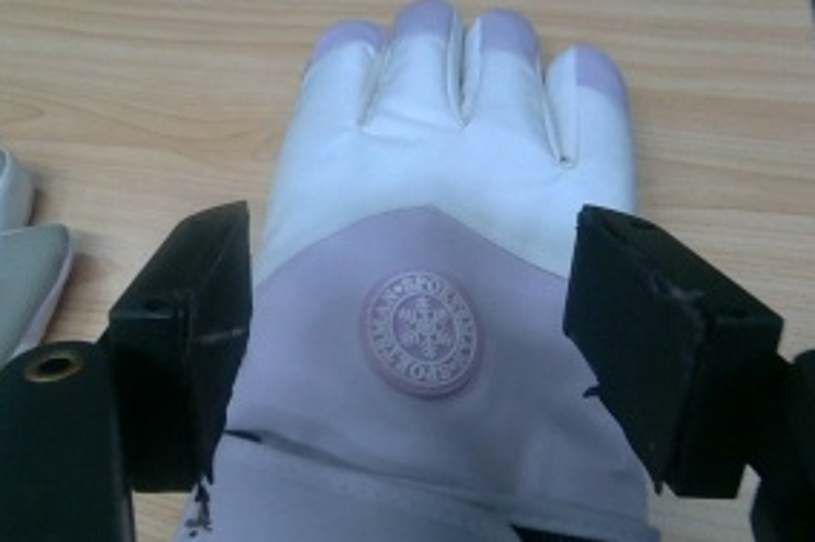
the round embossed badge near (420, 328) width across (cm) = 2.6
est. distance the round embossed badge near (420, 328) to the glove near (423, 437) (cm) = 2.4
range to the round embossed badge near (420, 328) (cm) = 14.4
